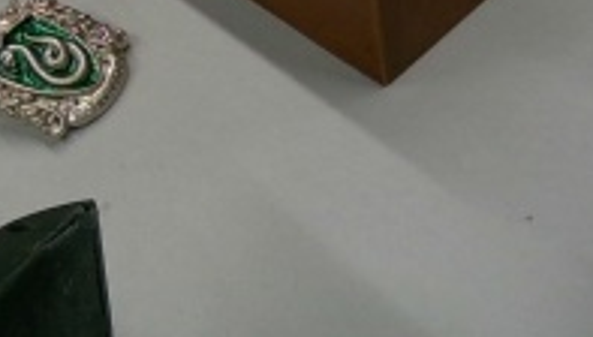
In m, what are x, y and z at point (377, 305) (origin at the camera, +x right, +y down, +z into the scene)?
(0.015, 0.025, 0.119)

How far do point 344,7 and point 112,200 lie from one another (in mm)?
64

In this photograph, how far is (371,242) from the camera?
126mm

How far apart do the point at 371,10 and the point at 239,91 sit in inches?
1.60

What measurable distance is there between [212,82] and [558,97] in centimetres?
7.8

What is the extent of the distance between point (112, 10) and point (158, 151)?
0.050m

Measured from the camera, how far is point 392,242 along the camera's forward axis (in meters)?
0.126

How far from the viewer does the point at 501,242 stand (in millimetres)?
121

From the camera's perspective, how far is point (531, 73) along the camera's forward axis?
14.1 centimetres

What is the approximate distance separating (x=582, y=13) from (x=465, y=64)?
0.031 m

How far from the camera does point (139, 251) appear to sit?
0.445ft

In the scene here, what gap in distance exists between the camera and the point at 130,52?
6.56 inches

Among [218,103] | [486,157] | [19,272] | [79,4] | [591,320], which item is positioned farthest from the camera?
[79,4]

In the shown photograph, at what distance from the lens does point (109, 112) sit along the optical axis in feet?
0.515

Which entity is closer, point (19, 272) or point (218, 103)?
point (19, 272)

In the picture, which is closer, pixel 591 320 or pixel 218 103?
pixel 591 320

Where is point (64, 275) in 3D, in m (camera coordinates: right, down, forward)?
(-0.027, 0.013, 0.081)

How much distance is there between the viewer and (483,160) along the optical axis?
0.131 m

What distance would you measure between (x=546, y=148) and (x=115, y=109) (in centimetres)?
9.7

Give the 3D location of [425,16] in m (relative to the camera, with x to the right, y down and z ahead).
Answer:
(0.028, -0.033, 0.140)

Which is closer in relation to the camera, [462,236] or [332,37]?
[462,236]

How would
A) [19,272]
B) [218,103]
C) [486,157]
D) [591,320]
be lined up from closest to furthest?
[19,272] < [591,320] < [486,157] < [218,103]

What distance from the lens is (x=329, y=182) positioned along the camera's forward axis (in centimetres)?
13.6
